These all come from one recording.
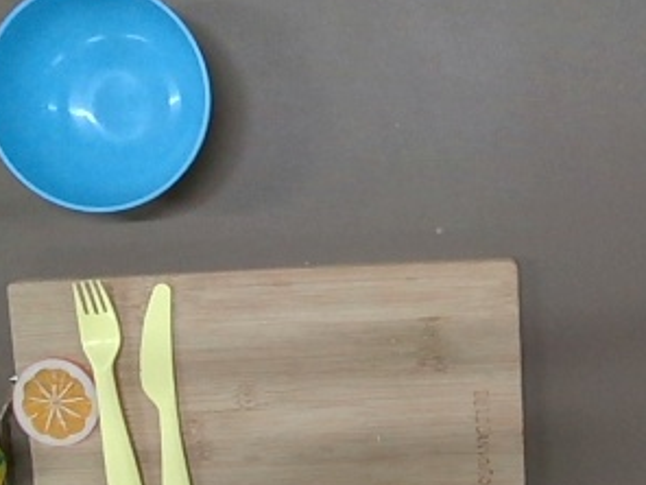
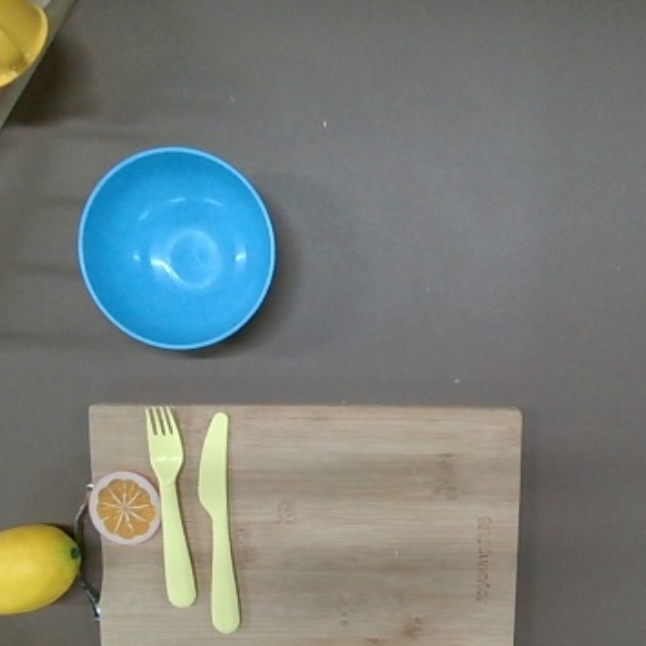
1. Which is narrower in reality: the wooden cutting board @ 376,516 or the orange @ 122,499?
The orange
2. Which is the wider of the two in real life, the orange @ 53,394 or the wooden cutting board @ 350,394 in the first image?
The wooden cutting board
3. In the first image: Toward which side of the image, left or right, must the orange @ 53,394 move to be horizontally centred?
Right
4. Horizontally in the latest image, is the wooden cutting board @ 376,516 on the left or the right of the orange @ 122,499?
Right
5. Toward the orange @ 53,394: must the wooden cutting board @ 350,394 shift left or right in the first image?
Left
